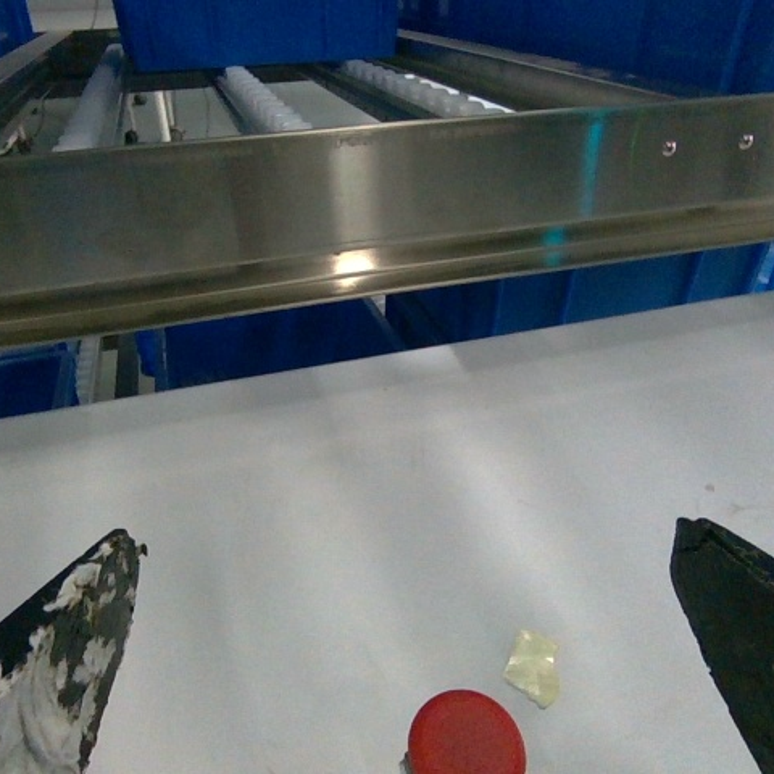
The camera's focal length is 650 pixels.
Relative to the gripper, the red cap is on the right.
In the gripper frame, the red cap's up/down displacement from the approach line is 5.1 in down.
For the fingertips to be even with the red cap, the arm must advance 2.0 in.
